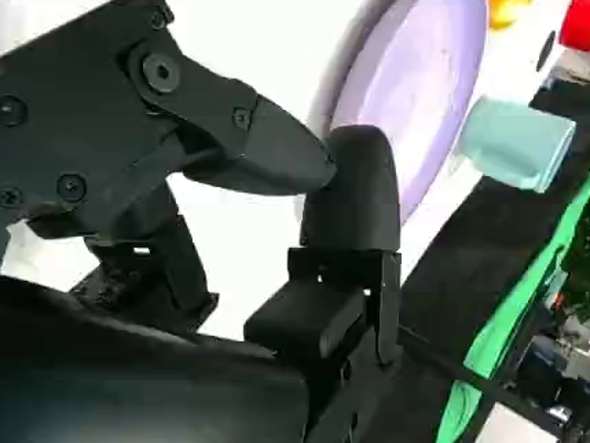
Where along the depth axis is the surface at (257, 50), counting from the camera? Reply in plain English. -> The camera is separated from the surface at (257, 50) by 23.5 cm.
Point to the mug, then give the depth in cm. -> (513, 145), 52.2 cm
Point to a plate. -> (416, 68)
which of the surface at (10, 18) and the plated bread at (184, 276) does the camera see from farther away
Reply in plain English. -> I don't see the plated bread anywhere in the frame.
